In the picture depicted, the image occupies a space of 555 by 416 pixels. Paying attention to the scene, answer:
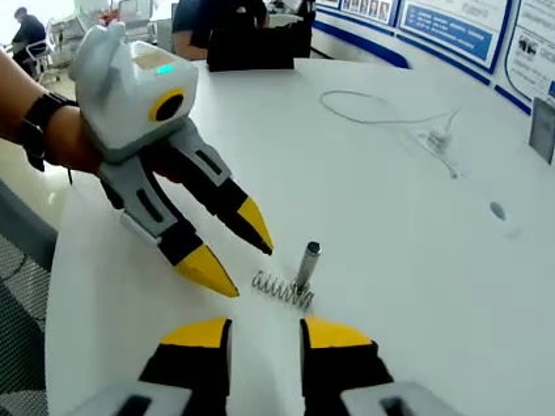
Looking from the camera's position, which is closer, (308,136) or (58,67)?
(308,136)

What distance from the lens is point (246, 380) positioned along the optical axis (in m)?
0.172

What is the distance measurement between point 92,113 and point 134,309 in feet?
0.513

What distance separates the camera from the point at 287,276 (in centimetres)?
24.0

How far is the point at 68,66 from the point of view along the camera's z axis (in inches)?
114.71

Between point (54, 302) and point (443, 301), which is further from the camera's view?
point (443, 301)

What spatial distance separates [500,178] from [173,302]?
59.2 centimetres

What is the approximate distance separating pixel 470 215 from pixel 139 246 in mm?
423

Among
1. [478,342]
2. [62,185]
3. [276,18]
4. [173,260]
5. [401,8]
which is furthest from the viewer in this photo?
[401,8]

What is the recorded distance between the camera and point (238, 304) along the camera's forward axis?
216 mm

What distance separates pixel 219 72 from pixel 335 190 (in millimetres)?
464

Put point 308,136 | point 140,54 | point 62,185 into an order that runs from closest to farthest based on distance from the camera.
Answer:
point 140,54, point 308,136, point 62,185

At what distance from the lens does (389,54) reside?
2492 millimetres

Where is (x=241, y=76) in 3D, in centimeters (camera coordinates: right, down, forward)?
(-8.4, -30.9, 59.3)

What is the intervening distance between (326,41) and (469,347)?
13.959 ft

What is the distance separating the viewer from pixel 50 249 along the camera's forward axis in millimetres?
221

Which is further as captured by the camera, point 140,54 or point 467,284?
point 467,284

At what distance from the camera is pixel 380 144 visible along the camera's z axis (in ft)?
1.411

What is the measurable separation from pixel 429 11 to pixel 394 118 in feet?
7.733

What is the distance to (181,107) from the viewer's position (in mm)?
169

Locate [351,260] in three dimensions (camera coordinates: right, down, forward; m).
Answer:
(0.072, 0.052, 0.260)

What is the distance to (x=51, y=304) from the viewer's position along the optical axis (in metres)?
0.177

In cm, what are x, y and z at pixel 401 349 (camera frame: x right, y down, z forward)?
(10.6, 12.2, 19.6)
